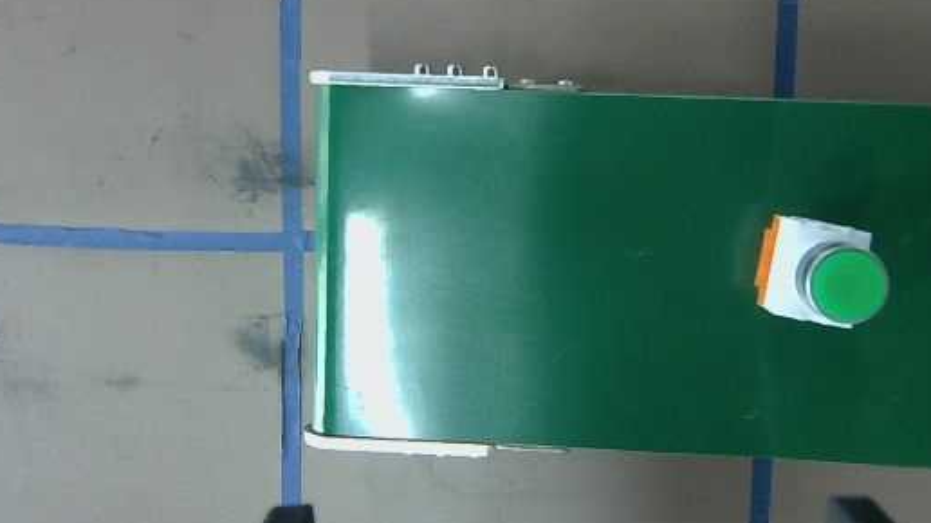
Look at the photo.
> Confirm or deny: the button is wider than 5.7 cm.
No
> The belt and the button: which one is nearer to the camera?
That would be the button.
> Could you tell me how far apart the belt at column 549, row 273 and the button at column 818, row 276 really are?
It's about 10.7 cm.
